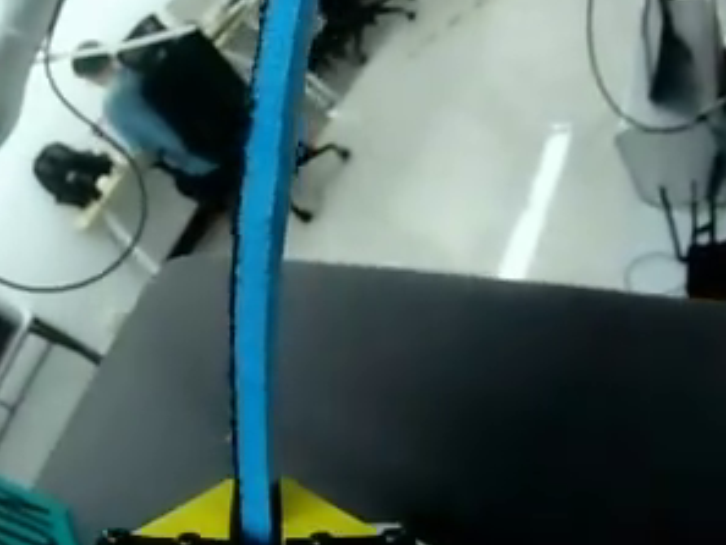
Is point (116,316) more distant from the camera than 2 m? (yes/no)

yes

Is the insole at pixel (265,250) more distant from the camera than 0.16 m? (yes/no)

no

Is point (40,111) more distant from the camera than 1 m? (yes/no)

yes

Is point (644,238) more distant from the camera than 1.8 m? (yes/no)

no

Is point (458,304) more distant from the camera than 0.65 m? (yes/no)

no

Is point (152,130) more distant from the camera than 1 m? (yes/no)

yes

Please report the distance between the lens and point (514,94). In meters, please.

about 1.76 m

What's the depth to point (118,108) (meters)?

about 1.88 m

